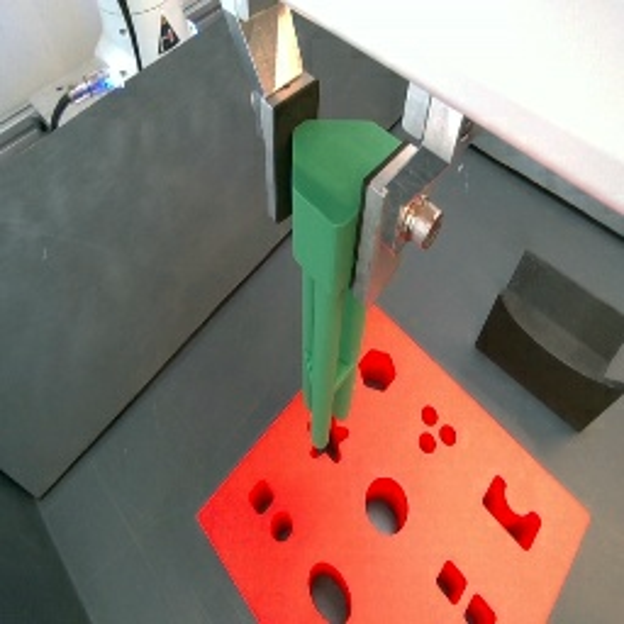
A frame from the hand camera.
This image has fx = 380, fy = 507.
Question: Would you say the surface at x=35, y=366 or the surface at x=298, y=332 is farther from the camera?
Answer: It's the surface at x=298, y=332.

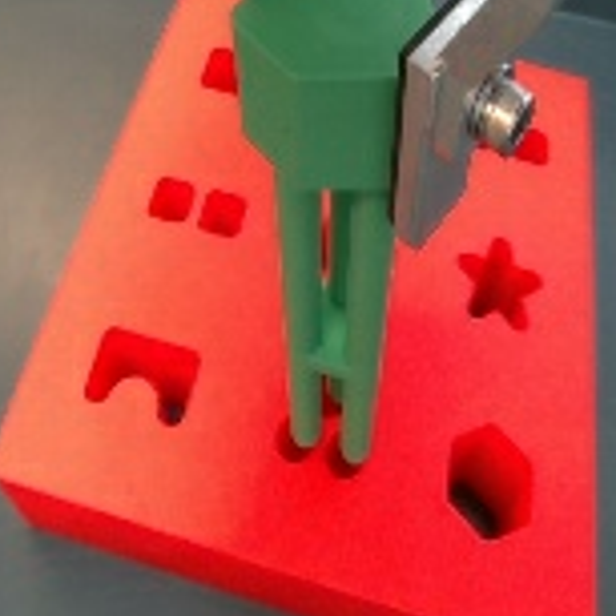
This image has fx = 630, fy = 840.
Question: Would you say the surface at x=171, y=215 or the surface at x=557, y=565 is farther from the camera?
Answer: It's the surface at x=171, y=215.

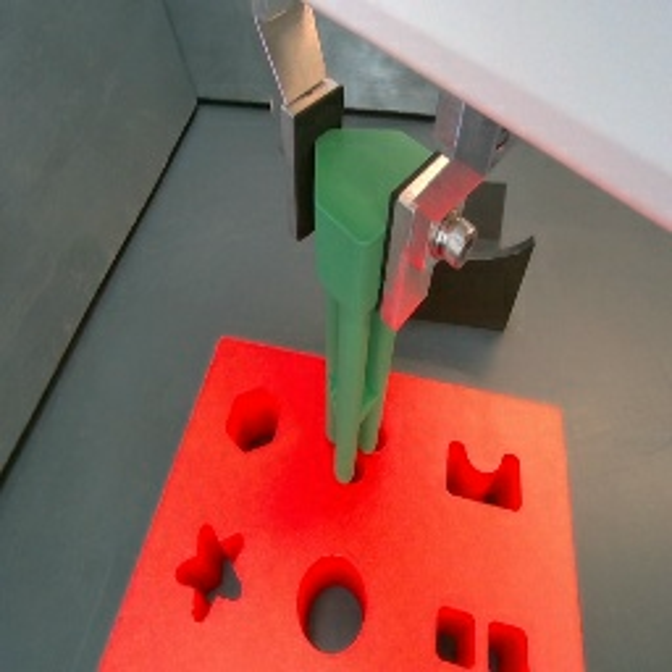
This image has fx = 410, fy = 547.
Question: Would you say the surface at x=132, y=308 or the surface at x=242, y=358 is farther from the camera?
Answer: It's the surface at x=132, y=308.

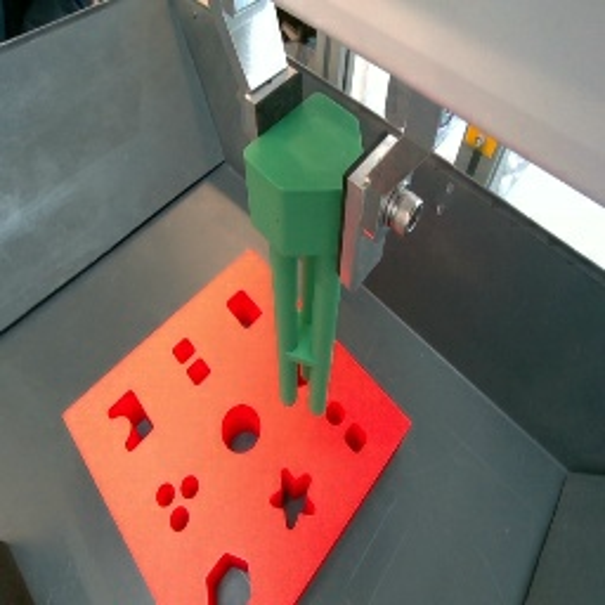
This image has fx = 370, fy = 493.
Question: Would you say the surface at x=603, y=367 or the surface at x=391, y=374 is farther from the camera?
Answer: It's the surface at x=391, y=374.

